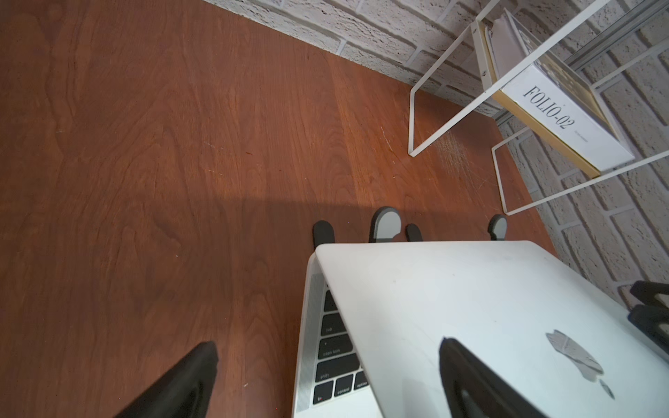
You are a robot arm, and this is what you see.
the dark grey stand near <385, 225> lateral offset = right 5 cm
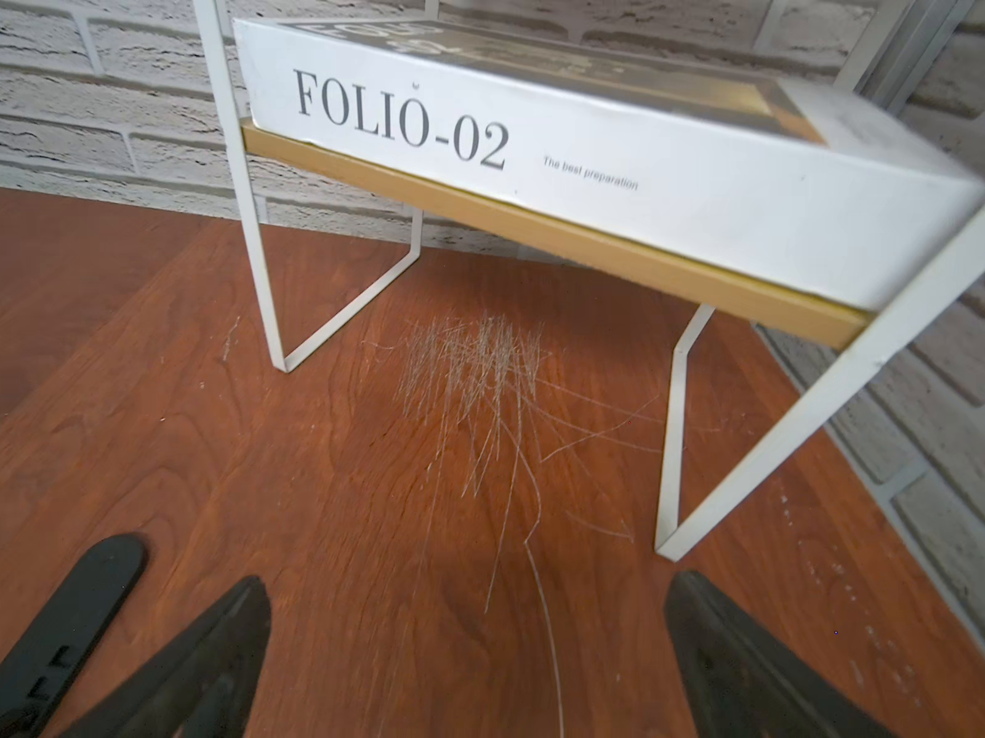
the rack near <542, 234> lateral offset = right 3 cm
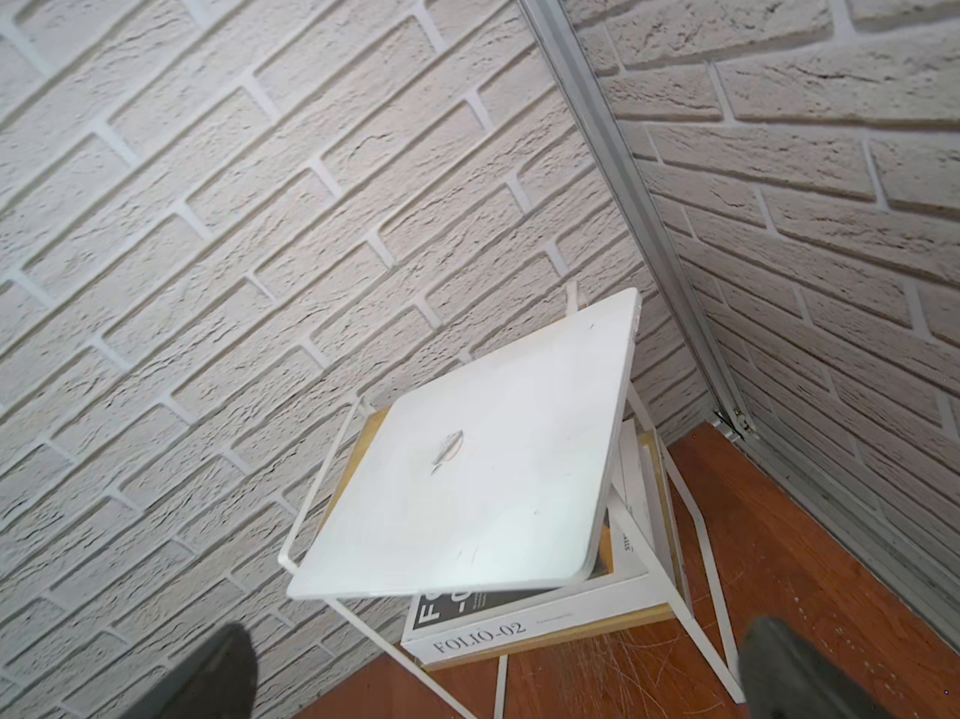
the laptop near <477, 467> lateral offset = left 2 cm
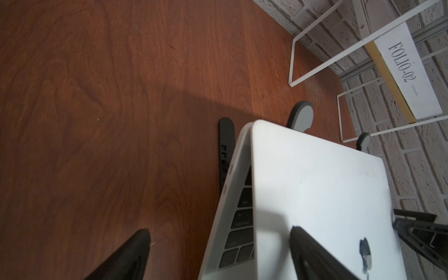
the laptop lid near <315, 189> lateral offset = right 8 cm
